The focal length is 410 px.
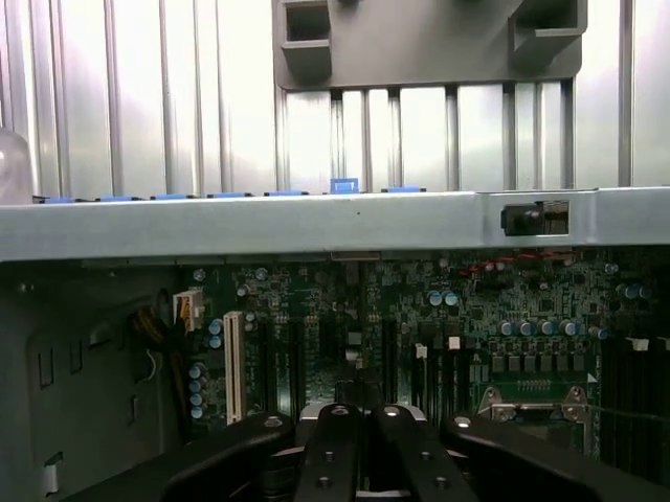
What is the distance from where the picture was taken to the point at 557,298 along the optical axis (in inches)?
10.53

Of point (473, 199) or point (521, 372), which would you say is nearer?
point (473, 199)

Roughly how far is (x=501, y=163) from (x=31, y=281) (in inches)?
10.77

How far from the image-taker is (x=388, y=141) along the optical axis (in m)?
0.286

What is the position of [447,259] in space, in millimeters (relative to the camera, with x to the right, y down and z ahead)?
(73, 2, 266)

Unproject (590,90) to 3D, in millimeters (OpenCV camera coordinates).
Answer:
(176, -114, 280)

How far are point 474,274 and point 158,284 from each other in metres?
0.201

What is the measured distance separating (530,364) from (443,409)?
0.206ft

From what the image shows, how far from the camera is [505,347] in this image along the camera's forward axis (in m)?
0.270

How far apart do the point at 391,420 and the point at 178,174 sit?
0.243 metres

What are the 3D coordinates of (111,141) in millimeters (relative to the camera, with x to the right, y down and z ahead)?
(-157, -81, 289)

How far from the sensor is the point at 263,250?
0.123 m

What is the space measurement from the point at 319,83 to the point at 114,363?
21.4 cm

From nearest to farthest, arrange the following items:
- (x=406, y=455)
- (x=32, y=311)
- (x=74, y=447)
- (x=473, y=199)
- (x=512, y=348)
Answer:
(x=406, y=455) → (x=473, y=199) → (x=32, y=311) → (x=74, y=447) → (x=512, y=348)

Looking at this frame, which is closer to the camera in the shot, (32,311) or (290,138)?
(32,311)

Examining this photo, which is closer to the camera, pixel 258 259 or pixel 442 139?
pixel 258 259

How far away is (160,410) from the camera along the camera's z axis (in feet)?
0.832

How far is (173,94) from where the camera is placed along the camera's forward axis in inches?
11.32

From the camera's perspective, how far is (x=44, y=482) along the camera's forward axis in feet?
0.513

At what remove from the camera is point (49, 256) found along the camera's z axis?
125mm

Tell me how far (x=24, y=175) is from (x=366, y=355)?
20.6cm

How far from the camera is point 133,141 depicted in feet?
0.947

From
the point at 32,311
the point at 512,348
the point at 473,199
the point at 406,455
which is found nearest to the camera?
the point at 406,455
